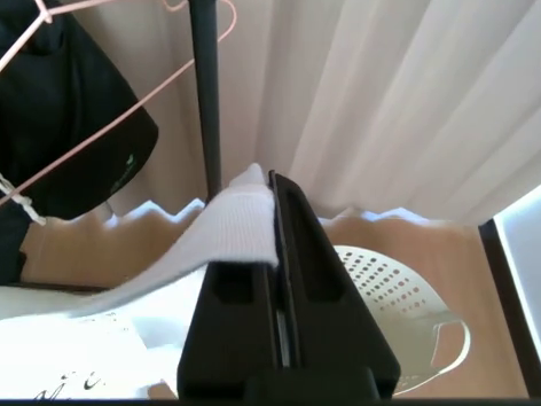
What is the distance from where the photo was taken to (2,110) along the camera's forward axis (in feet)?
1.439

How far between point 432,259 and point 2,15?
1.449 metres

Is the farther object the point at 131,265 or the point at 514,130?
the point at 131,265

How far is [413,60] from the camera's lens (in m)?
0.784

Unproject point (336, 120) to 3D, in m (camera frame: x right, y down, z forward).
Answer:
(0.165, -0.210, 0.957)

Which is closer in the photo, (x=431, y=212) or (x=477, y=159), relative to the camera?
(x=477, y=159)

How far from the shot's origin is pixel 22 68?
1.420ft

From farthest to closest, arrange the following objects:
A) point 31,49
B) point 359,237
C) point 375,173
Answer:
point 359,237
point 375,173
point 31,49

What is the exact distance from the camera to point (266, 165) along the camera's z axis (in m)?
1.146

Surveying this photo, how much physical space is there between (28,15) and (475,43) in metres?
0.762

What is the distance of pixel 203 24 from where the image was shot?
260 mm

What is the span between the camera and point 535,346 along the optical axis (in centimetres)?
121.2

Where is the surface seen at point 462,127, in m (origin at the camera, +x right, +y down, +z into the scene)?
(0.479, -0.190, 0.970)

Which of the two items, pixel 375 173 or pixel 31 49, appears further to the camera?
pixel 375 173

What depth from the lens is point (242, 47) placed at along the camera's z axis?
76.1 cm

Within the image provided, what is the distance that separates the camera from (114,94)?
1.954 ft

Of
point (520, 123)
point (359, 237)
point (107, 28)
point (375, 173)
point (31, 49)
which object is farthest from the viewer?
point (359, 237)

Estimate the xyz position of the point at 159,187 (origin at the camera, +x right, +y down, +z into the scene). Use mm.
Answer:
(-390, -57, 1273)

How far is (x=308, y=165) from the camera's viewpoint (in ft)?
3.710

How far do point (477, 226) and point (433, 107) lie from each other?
79.0cm

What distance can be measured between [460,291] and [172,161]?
1104mm

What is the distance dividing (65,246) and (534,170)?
61.37 inches

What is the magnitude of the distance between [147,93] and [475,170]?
0.956m
